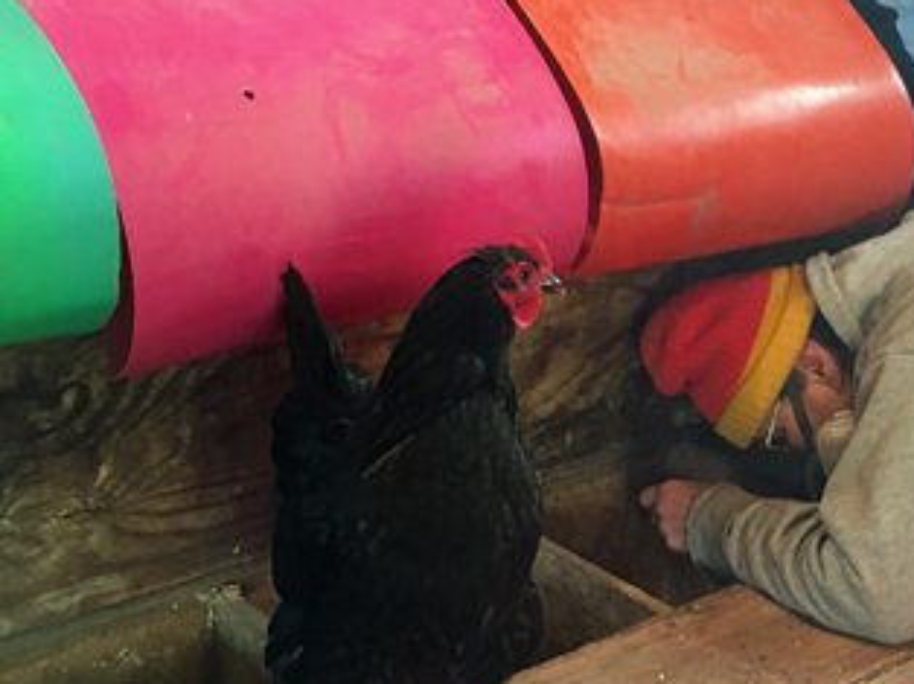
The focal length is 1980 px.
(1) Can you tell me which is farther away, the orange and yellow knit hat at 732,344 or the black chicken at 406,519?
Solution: The orange and yellow knit hat.
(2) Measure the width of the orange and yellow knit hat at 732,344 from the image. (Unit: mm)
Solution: About 213 mm.
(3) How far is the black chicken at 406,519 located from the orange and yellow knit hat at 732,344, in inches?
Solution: About 28.2 in.
